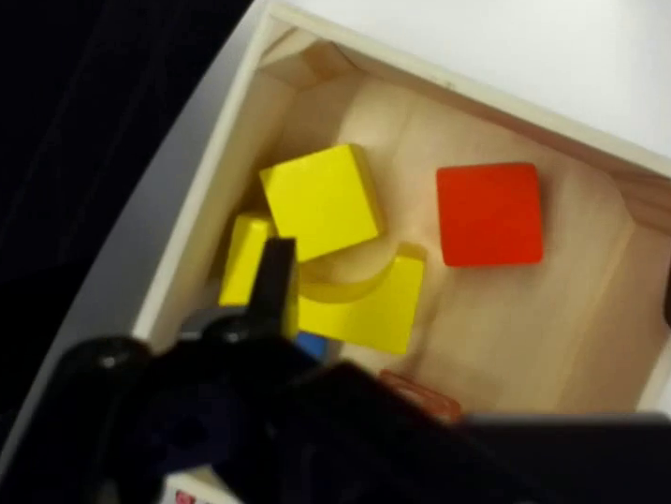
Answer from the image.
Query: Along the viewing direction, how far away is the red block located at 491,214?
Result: Roughly 7.8 in.
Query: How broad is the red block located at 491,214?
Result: Roughly 1.1 in.
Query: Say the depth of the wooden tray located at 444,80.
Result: Roughly 6.7 in.
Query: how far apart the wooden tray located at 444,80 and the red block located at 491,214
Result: Roughly 1.9 in.
